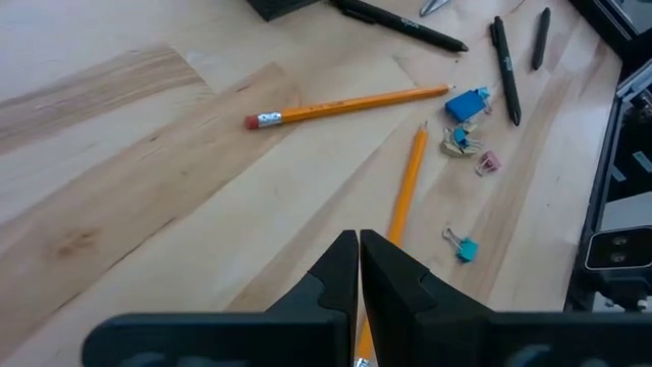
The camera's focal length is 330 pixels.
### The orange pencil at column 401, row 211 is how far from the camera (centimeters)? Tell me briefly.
The orange pencil at column 401, row 211 is at a depth of 21.0 centimeters.

